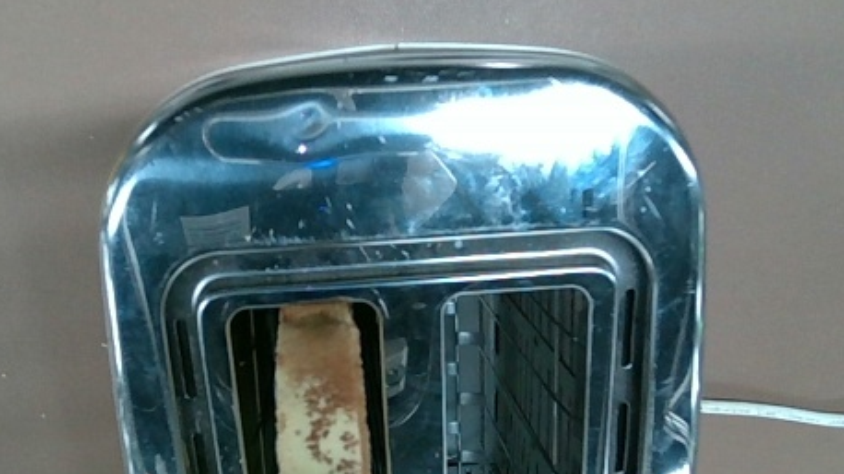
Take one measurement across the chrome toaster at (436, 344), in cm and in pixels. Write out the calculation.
Physical size ≈ 14.8 cm
Edges: (110, 318), (697, 365)
Apparent size = √((697 - 110)² + (365 - 318)²) = 589 px
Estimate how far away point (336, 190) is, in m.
0.161
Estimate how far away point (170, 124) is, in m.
0.160
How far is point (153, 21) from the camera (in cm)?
31.7
